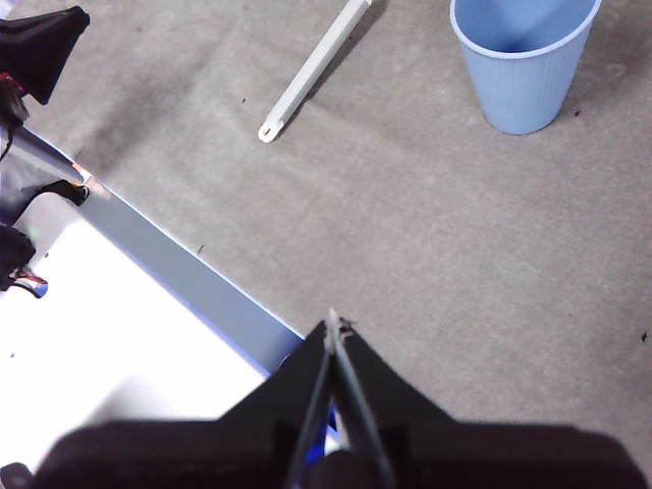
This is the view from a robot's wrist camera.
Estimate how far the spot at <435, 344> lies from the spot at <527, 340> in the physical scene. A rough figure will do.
Approx. 60 millimeters

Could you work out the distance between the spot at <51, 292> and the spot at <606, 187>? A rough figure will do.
Approx. 501 millimeters

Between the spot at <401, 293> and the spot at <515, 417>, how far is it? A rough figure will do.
Approx. 111 millimeters

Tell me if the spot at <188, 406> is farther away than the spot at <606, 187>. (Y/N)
Y

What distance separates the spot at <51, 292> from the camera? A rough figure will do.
Approx. 462 millimeters

